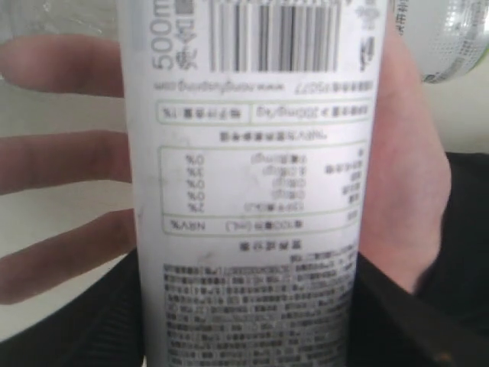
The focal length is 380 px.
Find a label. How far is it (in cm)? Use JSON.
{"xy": [252, 176], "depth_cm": 7.7}
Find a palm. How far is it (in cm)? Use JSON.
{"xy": [405, 176], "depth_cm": 14.3}
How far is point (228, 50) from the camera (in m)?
0.070
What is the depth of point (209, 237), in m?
0.080
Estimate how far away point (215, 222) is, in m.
0.079
